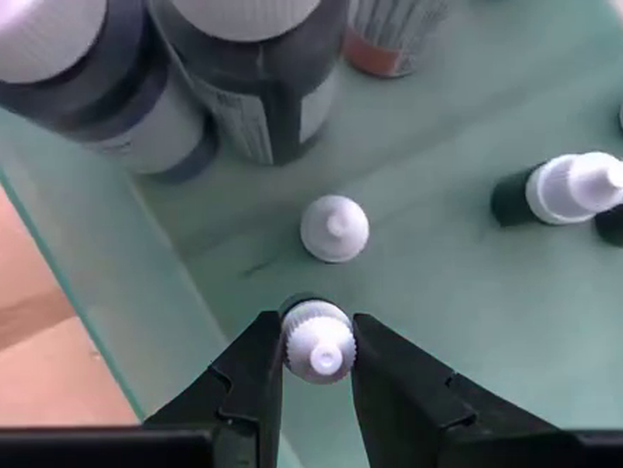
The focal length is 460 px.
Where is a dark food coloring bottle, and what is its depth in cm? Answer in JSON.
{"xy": [577, 185], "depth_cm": 11.0}
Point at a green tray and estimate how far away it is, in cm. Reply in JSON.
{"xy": [577, 323], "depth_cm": 15.0}
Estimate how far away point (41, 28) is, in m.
0.06
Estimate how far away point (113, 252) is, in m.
0.16
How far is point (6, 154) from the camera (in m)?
0.16
